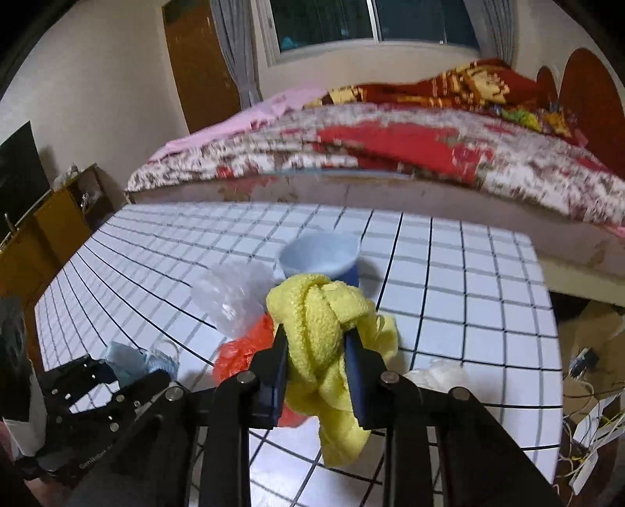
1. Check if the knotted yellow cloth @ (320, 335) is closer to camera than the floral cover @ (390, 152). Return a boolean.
true
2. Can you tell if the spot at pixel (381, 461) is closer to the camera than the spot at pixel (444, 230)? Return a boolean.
true
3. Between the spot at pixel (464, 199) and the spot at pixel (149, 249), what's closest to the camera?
the spot at pixel (464, 199)
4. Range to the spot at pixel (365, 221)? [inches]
13.5 in
